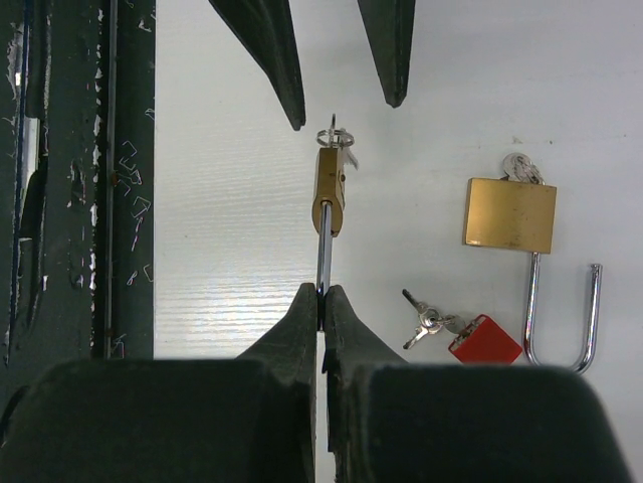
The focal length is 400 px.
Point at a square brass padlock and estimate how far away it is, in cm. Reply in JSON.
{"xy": [509, 213], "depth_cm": 25.5}
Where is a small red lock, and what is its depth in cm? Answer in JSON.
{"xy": [483, 342], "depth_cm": 24.6}
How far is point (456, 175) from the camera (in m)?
0.28
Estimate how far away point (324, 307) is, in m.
0.12
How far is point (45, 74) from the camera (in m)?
0.31
